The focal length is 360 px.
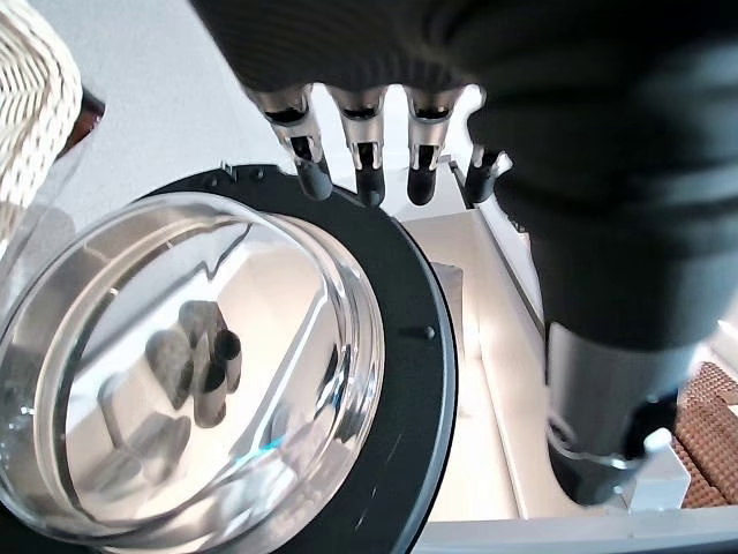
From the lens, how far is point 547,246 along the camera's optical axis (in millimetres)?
64

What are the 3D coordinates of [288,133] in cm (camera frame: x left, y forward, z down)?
(3.3, 13.5, -6.1)

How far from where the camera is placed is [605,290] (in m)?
0.061

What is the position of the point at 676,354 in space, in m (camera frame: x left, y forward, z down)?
(-0.051, 0.062, 0.010)

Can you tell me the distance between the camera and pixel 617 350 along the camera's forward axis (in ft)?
0.215

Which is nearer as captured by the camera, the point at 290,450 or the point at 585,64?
the point at 585,64

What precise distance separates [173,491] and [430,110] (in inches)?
10.28

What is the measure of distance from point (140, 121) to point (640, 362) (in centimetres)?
102.4

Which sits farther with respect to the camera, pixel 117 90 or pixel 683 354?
pixel 117 90

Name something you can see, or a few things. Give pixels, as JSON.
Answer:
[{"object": "door", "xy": [403, 382]}]

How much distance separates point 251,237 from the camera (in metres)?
0.303

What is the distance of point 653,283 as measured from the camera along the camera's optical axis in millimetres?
56

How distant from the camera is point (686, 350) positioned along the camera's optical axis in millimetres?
62

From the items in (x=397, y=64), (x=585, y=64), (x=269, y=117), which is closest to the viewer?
(x=585, y=64)

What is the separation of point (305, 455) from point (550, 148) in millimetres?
227

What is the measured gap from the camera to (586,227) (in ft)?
0.185

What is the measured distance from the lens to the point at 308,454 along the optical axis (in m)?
0.231

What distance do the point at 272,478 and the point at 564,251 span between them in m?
0.224
